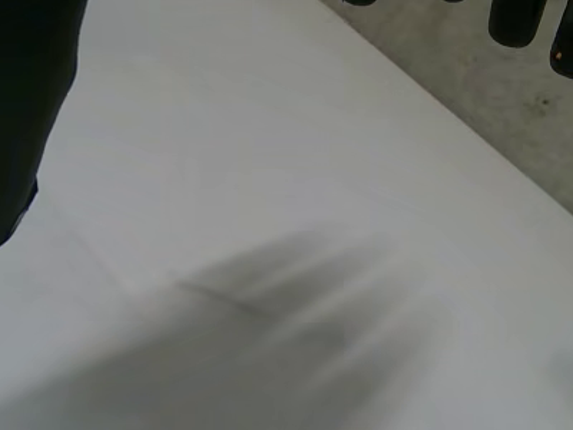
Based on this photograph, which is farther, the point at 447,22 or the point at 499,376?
the point at 447,22

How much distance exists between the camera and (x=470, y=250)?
0.397 m

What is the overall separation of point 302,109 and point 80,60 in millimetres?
166

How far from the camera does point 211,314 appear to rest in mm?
233

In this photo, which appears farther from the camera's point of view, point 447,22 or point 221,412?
point 447,22

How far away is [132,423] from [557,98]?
0.582 m

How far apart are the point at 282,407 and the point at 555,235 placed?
1.333 ft

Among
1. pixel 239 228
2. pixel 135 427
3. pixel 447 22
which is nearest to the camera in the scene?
pixel 135 427

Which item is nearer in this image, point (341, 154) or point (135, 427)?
point (135, 427)

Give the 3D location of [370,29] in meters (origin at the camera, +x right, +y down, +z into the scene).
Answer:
(0.109, -0.242, 0.723)

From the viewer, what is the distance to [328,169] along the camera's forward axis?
378 mm

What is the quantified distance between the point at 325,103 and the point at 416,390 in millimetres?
271

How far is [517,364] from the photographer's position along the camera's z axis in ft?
1.037

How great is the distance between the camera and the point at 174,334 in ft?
0.713

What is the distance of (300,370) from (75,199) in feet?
0.385

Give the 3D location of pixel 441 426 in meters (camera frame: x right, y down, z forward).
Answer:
(0.070, 0.095, 0.249)

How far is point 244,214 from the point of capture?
0.295 m

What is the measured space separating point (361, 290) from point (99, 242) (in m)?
0.133

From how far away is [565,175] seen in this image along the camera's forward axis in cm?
61.6

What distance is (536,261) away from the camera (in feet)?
1.467

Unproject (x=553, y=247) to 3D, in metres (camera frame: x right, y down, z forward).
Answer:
(0.243, 0.030, 0.494)

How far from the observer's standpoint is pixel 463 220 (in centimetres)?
43.2

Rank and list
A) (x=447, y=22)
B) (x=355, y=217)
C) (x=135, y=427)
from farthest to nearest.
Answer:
(x=447, y=22)
(x=355, y=217)
(x=135, y=427)
